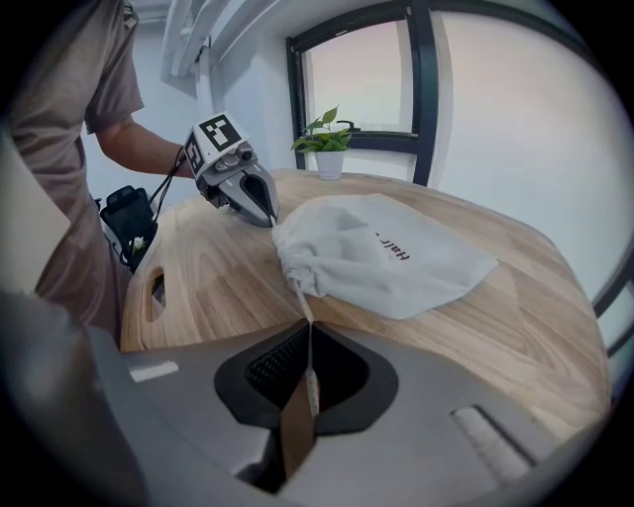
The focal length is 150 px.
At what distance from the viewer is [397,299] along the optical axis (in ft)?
0.405

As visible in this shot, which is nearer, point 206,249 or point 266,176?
point 206,249

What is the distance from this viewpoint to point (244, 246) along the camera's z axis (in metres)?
0.209

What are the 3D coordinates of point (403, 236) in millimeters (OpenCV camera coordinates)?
(117, -21, 183)

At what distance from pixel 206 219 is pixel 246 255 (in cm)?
22.9

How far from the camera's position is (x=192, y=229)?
0.281 m

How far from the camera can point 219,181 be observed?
19.3 cm

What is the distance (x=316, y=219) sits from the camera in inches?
8.37

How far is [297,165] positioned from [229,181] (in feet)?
3.661

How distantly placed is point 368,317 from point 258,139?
1224 millimetres

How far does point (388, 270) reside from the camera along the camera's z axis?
0.460 feet

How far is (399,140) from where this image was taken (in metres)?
0.616

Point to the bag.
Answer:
(386,253)

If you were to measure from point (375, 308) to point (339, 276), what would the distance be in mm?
45

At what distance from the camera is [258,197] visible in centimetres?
26.2

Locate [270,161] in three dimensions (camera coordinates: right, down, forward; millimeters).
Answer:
(-318, -638, 951)

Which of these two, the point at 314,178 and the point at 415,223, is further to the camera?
the point at 314,178

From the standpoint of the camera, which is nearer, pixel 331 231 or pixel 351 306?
pixel 351 306
